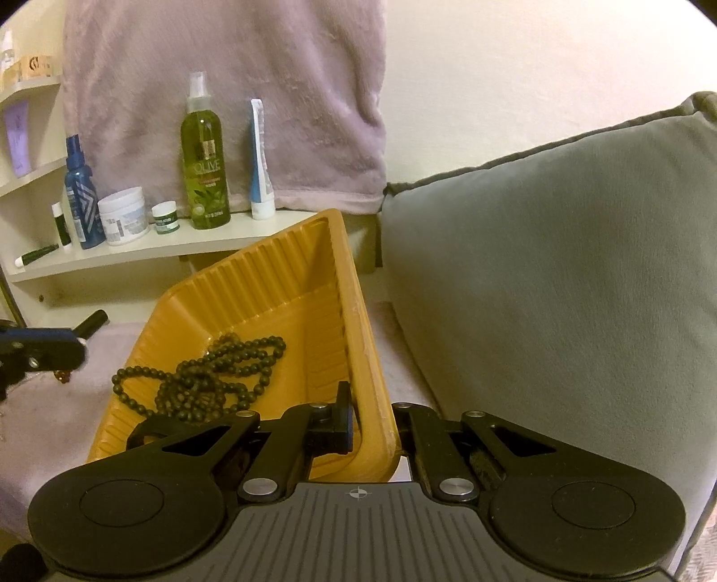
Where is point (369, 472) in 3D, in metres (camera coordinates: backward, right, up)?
(-0.079, 0.006, -0.052)

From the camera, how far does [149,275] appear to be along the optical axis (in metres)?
0.361

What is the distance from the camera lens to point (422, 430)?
0.080 metres

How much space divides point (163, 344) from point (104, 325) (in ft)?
0.580

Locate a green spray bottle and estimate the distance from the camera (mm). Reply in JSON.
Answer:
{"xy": [205, 166], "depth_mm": 259}

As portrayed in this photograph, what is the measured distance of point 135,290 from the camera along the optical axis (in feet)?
1.182

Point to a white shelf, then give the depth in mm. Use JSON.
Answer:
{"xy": [147, 251], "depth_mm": 263}

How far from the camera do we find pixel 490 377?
0.168 metres

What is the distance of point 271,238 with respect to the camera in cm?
25.0

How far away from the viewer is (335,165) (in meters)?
0.301

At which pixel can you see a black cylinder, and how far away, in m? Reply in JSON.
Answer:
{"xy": [92, 324], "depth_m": 0.273}

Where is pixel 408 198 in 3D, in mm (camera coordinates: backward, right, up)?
(-274, 57, 96)

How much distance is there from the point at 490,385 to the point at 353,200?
23.8cm

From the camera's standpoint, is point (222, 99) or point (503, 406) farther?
point (222, 99)

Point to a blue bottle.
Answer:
[80, 196]

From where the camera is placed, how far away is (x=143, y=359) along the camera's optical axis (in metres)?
0.193

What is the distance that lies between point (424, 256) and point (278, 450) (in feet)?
0.644

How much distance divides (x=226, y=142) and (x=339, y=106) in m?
0.127

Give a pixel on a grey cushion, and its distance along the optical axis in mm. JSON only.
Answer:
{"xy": [537, 278], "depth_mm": 144}

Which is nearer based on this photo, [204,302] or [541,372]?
[541,372]

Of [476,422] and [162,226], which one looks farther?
[162,226]

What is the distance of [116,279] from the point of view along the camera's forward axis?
0.356 m

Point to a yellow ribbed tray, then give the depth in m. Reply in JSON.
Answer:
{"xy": [269, 287], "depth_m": 0.268}
